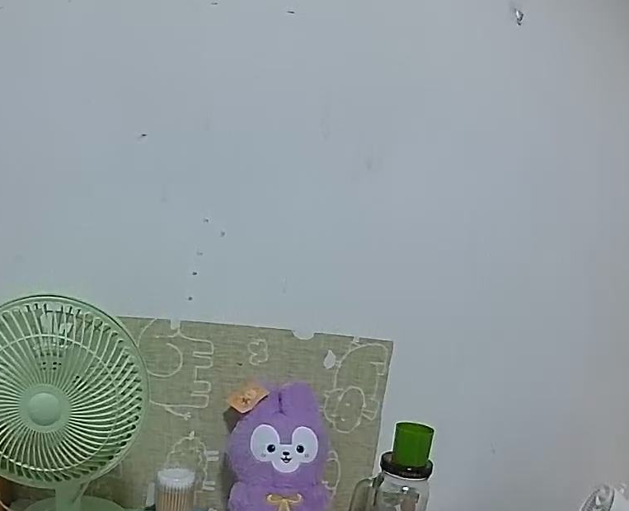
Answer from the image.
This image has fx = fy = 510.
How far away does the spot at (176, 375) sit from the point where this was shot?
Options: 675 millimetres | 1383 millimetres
675 millimetres
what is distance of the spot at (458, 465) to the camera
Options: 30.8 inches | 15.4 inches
30.8 inches
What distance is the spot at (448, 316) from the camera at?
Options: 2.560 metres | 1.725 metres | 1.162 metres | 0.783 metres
0.783 metres
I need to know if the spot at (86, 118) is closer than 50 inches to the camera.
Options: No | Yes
Yes
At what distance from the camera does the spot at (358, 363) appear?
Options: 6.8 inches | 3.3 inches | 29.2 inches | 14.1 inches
29.2 inches
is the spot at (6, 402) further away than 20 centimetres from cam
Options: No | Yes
Yes
